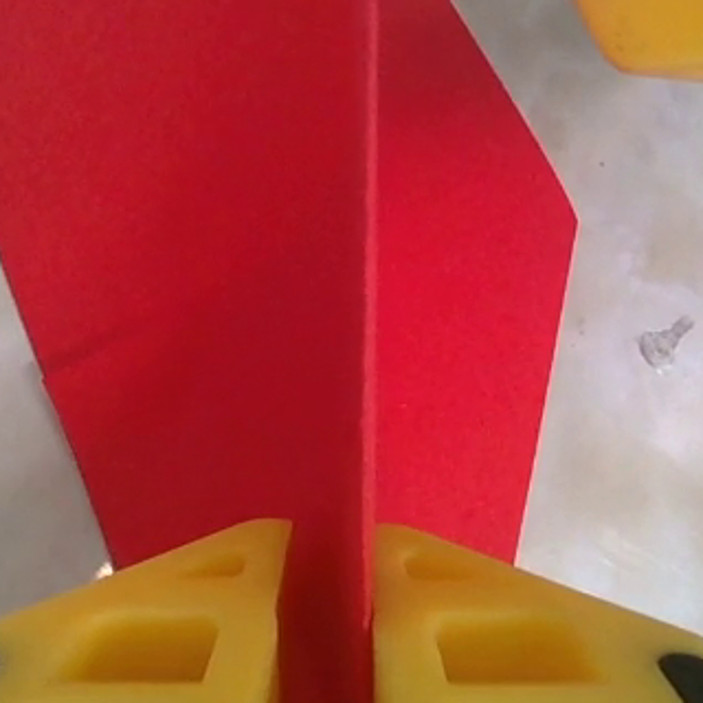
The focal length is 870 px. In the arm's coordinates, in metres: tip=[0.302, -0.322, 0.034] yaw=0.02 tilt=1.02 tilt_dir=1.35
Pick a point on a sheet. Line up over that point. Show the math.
Sheet: at (183, 154)
Spot straight below the gripper: (274, 588)
Gap right in the picture ≈ -0.018 m
Gap up in the picture ≈ 0.059 m
Picture right, in the arm's axes = (cos(yaw), sin(yaw)) = (cos(0.02), sin(0.02)) = (1.000, 0.020)
Picture up, in the arm's axes = (-sin(yaw), cos(yaw)) = (-0.020, 1.000)
Move = gap right × picture right + gap up × picture up = -0.018 × (1.000, 0.020) + 0.059 × (-0.020, 1.000) = (-0.019, 0.059) m
Goal = tip + move = (0.302, -0.322) + (-0.019, 0.059) = (0.283, -0.263) m
Length of the move = √((-0.019)² + 0.059²) = 0.062 m
Lined up before moving (within 0.02 m)? 0.062 ≥ 0.02, so no
